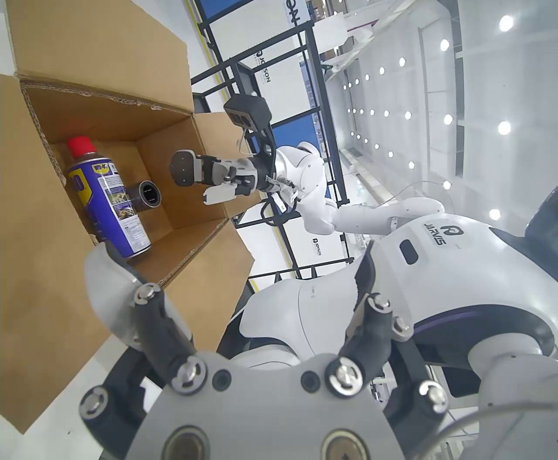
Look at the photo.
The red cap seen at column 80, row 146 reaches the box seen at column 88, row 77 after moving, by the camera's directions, 8.8 centimetres to the right, 3.5 centimetres up and 9.1 centimetres back.
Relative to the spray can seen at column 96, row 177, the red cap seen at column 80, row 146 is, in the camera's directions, 2.7 centimetres to the left, 4.8 centimetres up and 0.1 centimetres back.
